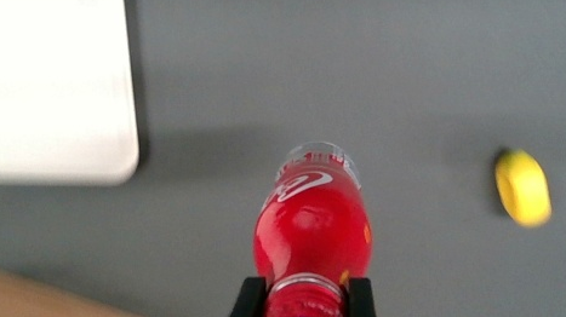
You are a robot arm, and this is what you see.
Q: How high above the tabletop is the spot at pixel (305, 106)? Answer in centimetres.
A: 0.0 cm
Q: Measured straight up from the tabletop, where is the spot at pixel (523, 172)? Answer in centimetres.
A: 4.0 cm
